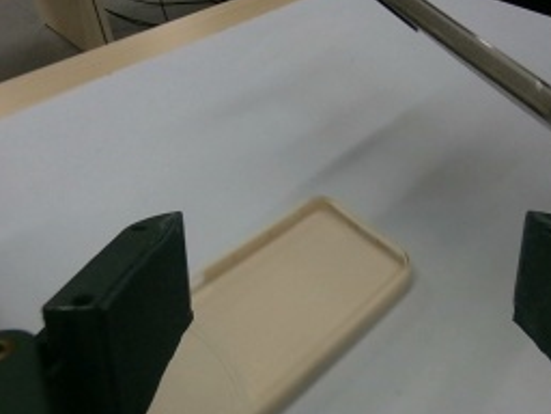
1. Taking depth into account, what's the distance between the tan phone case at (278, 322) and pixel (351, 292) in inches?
1.7 inches.
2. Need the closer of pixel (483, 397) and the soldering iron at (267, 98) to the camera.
Soldering iron not visible.
